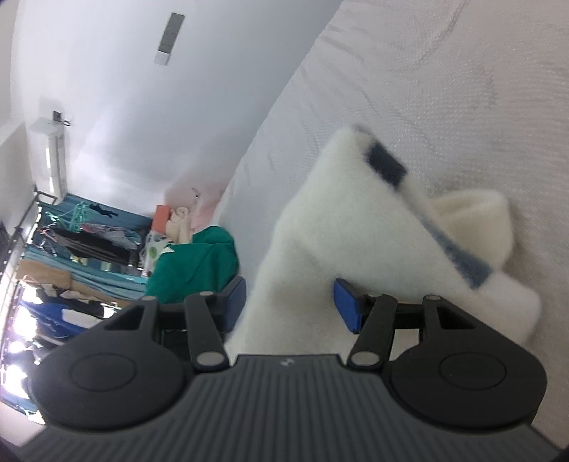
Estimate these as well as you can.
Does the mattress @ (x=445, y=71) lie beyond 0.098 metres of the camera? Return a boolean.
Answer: True
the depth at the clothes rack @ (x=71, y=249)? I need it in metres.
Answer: About 1.46 metres.
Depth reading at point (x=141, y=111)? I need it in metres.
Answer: About 1.49 metres.
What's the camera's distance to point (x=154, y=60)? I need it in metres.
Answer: About 1.25 metres.
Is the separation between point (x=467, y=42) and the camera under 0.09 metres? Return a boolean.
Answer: False
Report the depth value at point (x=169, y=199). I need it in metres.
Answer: About 2.10 metres.
